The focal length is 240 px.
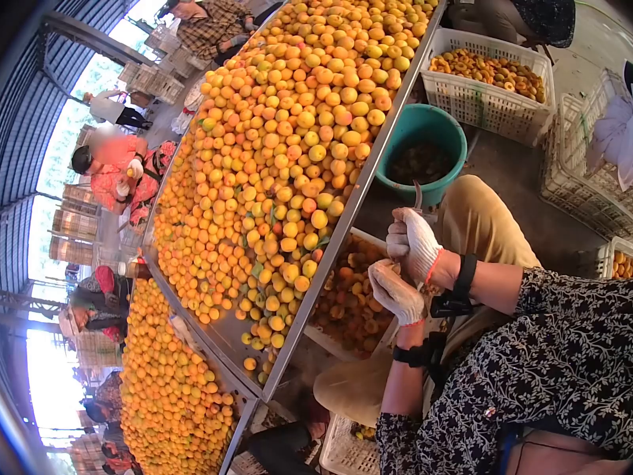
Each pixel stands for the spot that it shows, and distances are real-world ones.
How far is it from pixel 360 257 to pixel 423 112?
1.657 feet

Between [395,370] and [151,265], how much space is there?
1027 millimetres

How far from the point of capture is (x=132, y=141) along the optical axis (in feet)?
3.509

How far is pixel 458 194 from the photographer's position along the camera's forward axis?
1.243 ft

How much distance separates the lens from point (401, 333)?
0.368m

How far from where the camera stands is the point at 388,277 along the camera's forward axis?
0.349 metres

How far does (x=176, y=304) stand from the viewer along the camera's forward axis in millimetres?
764

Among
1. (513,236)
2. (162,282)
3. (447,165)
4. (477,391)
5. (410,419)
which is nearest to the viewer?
(477,391)

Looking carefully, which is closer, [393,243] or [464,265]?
[464,265]

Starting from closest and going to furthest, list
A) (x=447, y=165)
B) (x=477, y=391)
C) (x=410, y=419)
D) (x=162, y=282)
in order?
(x=477, y=391) < (x=410, y=419) < (x=447, y=165) < (x=162, y=282)

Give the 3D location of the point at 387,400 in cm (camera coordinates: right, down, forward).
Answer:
(11.6, 27.8, 33.1)

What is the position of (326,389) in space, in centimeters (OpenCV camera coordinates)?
(1.7, 34.4, 47.3)

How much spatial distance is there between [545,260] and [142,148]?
2.000 m

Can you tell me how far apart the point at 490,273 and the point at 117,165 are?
1.690 metres

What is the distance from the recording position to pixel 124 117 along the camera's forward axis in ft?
10.718

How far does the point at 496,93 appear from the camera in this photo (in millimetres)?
525

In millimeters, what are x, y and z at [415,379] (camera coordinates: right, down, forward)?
(160, 234, 325)

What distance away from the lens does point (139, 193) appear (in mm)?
1147

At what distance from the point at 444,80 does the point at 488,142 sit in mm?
314

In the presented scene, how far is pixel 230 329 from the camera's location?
2.215 feet

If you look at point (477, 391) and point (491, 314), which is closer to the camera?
point (477, 391)

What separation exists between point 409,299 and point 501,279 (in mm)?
150

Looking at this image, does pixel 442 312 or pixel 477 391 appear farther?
pixel 442 312
